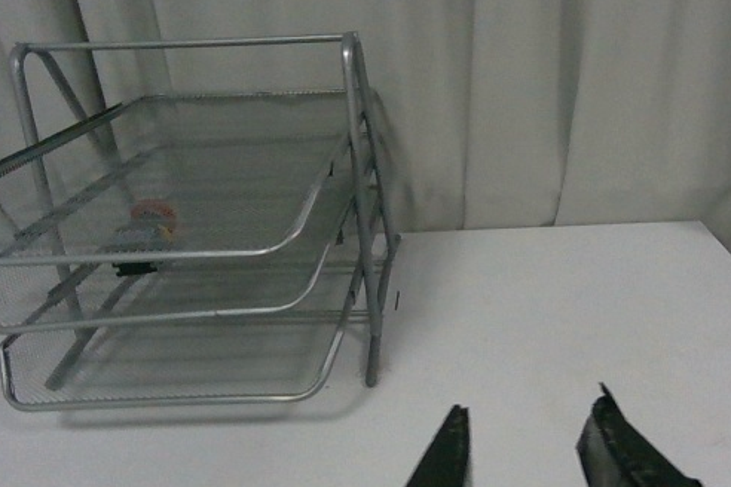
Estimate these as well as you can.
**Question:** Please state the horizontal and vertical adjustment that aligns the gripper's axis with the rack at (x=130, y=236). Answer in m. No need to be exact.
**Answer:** Move the gripper 0.25 meters left and 0.12 meters down.

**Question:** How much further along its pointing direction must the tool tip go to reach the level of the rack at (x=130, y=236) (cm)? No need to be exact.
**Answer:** Close to 32 centimeters.

